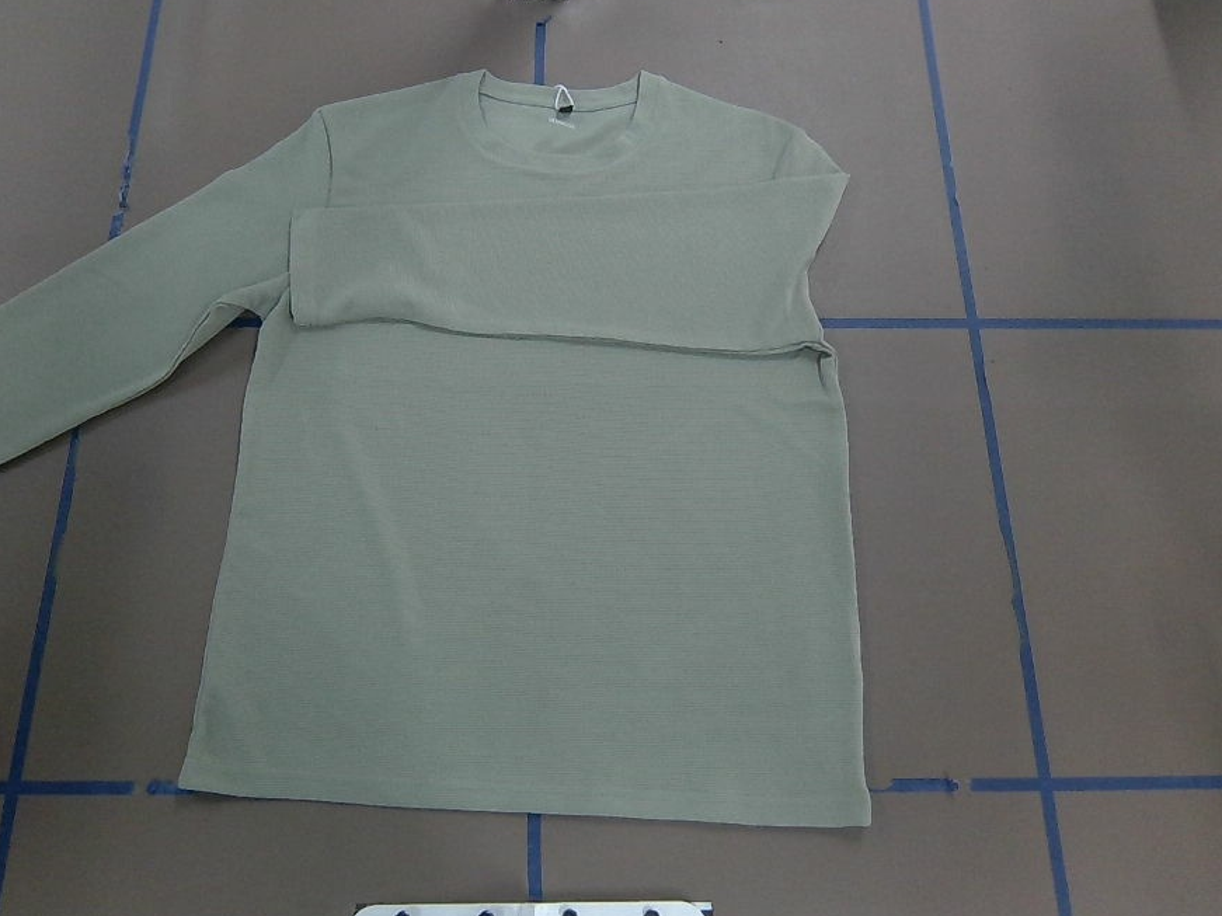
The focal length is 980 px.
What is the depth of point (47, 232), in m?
0.931
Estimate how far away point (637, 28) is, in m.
1.024
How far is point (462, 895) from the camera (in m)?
0.730
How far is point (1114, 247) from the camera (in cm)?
93.4
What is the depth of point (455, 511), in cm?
83.4
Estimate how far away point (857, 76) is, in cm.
100.5
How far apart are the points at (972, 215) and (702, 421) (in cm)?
34.6
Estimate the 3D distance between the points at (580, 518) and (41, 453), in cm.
47.0
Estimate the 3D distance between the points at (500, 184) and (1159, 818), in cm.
77.3
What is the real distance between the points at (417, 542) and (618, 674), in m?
0.199
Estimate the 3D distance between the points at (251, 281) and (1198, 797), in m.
0.901
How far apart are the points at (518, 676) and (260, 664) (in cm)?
20.8
